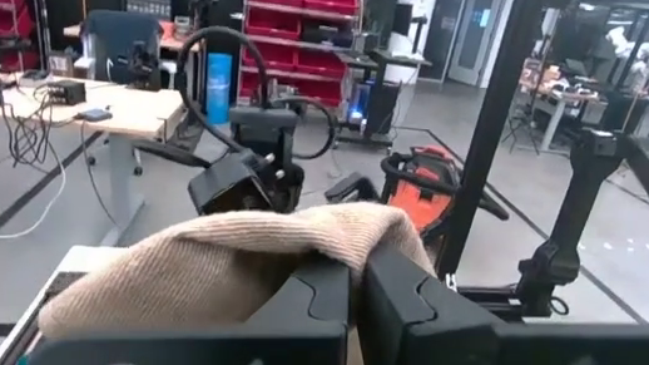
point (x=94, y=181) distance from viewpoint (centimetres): 283
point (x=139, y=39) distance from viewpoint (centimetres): 283
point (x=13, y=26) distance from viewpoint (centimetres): 396
